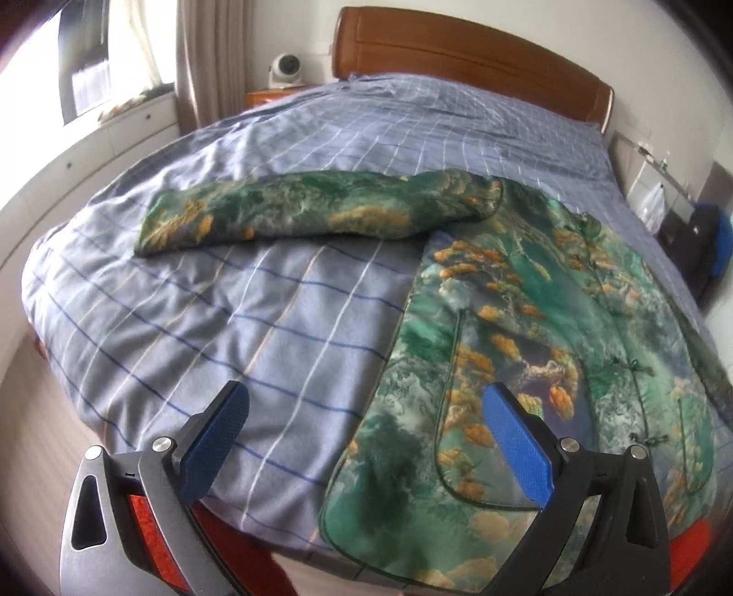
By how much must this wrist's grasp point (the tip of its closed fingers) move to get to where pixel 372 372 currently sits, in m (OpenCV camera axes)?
(0.004, 0.014, 0.074)

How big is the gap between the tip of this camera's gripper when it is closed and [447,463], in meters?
0.070

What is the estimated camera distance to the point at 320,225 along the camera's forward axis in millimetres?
276

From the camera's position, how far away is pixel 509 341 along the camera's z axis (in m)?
0.206

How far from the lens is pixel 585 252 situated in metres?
0.362

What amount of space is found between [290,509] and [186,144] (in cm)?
77.5

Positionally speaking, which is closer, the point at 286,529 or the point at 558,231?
the point at 286,529

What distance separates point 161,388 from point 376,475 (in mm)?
178

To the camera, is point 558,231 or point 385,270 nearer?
point 385,270

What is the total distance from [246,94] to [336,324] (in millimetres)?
2123

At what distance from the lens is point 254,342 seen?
0.217 m

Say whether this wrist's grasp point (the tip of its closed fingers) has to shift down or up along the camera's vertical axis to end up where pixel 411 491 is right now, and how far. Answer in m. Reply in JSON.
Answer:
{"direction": "down", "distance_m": 0.063}

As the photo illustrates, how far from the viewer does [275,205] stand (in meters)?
0.282

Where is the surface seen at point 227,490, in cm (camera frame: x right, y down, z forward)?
(-9.2, 12.1, 13.9)

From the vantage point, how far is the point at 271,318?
0.232 metres

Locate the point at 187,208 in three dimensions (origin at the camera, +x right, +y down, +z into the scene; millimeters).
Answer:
(-223, -121, 284)

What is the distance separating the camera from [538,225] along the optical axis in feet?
1.258

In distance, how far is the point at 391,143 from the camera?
21.38 inches

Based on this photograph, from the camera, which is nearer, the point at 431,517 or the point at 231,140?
the point at 431,517

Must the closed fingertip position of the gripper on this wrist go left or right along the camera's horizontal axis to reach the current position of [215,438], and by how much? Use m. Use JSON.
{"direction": "left", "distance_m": 0.051}

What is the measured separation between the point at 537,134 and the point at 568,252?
1.248 metres

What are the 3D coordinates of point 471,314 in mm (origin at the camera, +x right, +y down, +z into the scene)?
(84, 7, 219)

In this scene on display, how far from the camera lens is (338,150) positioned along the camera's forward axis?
0.486m

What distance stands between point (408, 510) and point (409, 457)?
0.100ft

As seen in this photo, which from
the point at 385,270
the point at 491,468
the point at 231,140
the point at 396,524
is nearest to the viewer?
the point at 396,524

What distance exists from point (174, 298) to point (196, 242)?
2.78 inches

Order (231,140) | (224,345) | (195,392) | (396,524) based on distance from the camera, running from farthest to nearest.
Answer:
(231,140)
(224,345)
(195,392)
(396,524)
